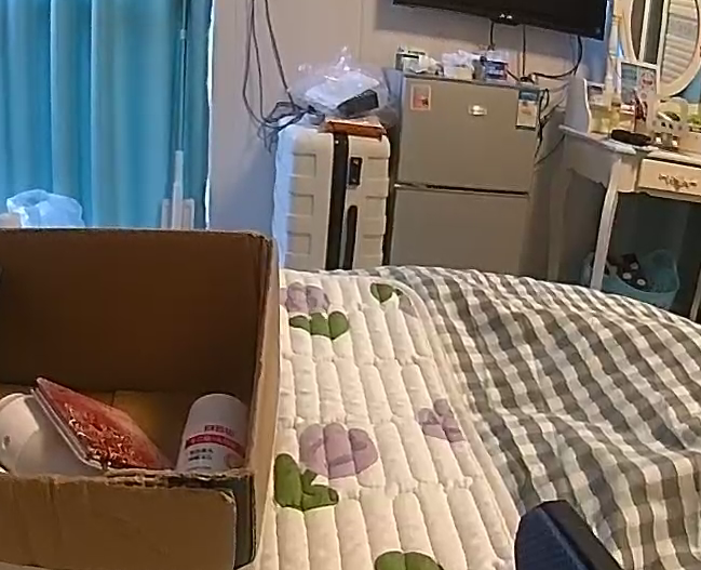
**Distance of point (x=436, y=142) from the lens in m? A rough figure will do. Leave out the unit.**
1.8

**How far apart are point (x=40, y=479) and point (x=54, y=185) in real space, point to point in m? A rough figure will do. Leave out the unit.**
2.2

**camera to point (x=353, y=472) distance pls
(in m) A rough figure will do. Leave out the unit.**
0.4

**the depth at point (x=595, y=77) in m? A rough figure will do. Leave out the unit.**
2.1

**Of the two, point (x=54, y=185) and point (x=40, y=479), which one is farther back?**
point (x=54, y=185)

**Find the depth of point (x=154, y=135). (in m) A rough figure will do. Leave out the unit.**
2.1

**Could you estimate how far point (x=573, y=181) is from the camera in m? A rough figure will do. Leave out the unit.**
2.1

